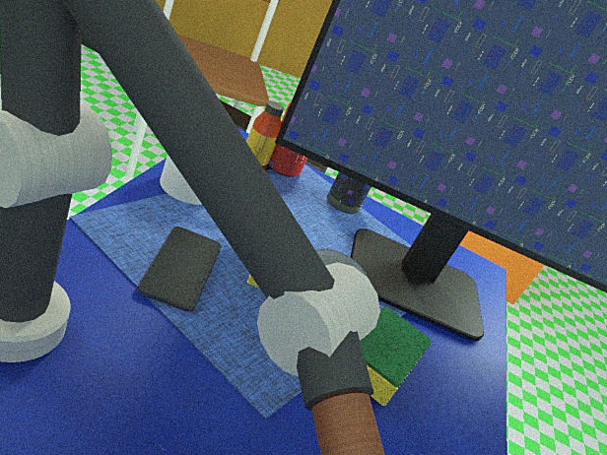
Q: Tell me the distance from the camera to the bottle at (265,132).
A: 95.0 centimetres
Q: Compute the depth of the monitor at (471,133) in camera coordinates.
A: 76.3 centimetres
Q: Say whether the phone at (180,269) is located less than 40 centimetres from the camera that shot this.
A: No
